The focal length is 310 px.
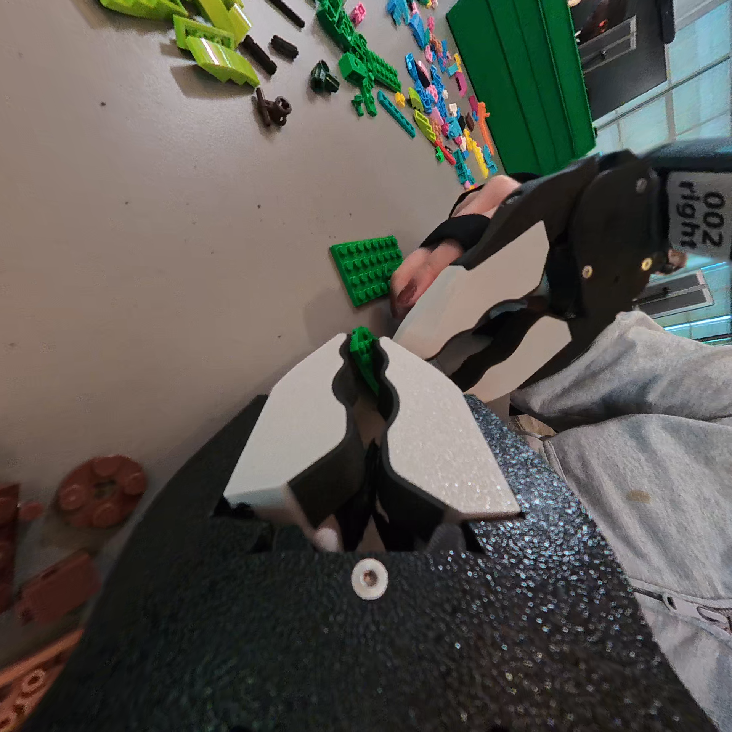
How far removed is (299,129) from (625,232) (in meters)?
0.17

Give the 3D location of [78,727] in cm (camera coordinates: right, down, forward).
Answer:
(-3.4, 4.3, 3.6)

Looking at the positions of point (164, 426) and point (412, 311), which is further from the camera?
point (412, 311)

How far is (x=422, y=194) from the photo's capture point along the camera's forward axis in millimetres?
257

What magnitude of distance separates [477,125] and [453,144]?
0.527 feet

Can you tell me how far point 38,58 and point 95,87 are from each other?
0.01m

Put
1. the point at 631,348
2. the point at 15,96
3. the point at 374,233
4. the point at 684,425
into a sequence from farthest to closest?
the point at 631,348 > the point at 684,425 > the point at 374,233 > the point at 15,96

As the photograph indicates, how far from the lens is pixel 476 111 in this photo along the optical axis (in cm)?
45.3

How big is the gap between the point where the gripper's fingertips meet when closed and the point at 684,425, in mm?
315

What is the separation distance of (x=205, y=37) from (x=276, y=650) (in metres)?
0.19

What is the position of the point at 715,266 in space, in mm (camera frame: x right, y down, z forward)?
(5207, -1478, 4572)

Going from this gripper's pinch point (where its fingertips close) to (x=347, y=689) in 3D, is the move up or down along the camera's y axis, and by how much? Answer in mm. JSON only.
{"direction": "down", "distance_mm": 51}

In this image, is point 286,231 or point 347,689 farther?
point 286,231

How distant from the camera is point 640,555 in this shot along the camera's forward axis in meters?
0.22

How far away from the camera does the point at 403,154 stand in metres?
0.24

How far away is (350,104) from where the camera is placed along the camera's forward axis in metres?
0.20

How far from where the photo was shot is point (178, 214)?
3.98 inches

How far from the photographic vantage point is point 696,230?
5.34 inches

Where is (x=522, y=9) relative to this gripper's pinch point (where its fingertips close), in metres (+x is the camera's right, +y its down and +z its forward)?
(0.204, -0.454, 0.257)

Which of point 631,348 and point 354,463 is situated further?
point 631,348

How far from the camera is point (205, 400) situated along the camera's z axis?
3.81 inches

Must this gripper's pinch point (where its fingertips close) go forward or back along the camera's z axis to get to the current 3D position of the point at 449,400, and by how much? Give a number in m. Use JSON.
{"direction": "back", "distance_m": 0.051}

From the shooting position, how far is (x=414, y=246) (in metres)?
0.23

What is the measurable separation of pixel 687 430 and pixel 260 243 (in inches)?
14.50

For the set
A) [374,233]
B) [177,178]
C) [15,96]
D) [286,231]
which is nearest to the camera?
[15,96]

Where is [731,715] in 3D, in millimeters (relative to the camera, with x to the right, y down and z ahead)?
(196, 188, 165)

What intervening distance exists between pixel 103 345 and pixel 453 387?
0.323 feet
